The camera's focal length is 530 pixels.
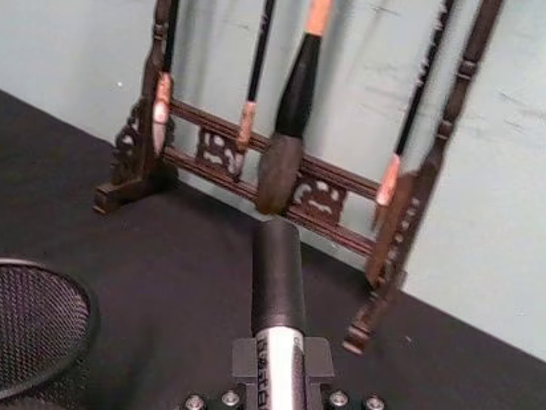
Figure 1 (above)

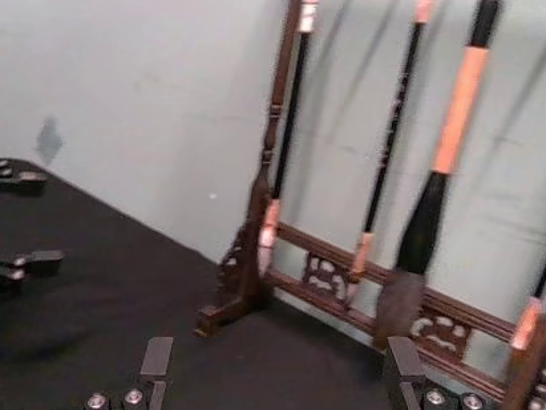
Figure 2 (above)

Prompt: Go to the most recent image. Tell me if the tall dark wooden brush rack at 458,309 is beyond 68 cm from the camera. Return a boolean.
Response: false

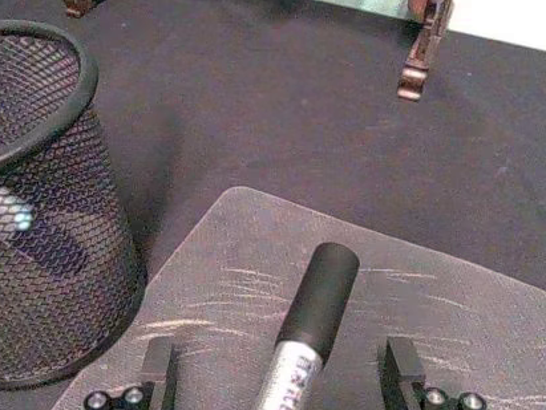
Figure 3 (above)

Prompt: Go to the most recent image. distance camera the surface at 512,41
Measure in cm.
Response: 36.4

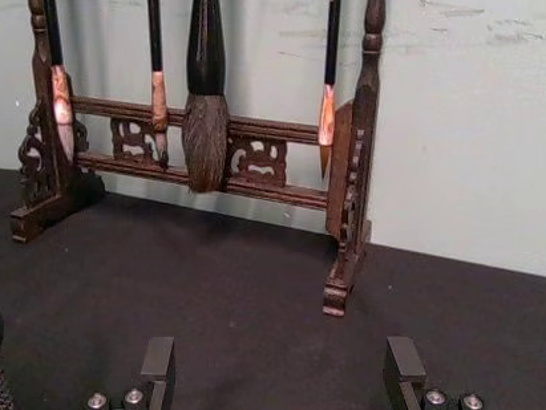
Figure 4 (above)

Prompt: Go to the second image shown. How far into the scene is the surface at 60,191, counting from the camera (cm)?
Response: 71.1

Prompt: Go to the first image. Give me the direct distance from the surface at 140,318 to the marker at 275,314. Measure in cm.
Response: 22.6

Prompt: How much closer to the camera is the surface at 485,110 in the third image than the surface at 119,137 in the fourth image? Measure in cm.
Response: 9.2

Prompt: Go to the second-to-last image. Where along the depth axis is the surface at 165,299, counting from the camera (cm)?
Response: 20.8

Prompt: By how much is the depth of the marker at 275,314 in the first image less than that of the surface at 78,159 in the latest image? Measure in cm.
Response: 25.4

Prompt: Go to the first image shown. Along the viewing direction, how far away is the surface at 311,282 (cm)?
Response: 44.2

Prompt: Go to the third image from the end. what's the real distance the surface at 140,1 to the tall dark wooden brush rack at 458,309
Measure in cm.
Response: 47.9

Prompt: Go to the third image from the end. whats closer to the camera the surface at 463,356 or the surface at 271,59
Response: surface at 463,356

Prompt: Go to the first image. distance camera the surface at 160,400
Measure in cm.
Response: 30.6

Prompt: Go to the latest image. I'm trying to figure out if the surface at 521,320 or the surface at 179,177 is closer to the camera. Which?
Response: surface at 521,320

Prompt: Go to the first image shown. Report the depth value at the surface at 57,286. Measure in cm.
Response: 24.4

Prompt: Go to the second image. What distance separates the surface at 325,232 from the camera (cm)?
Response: 50.4

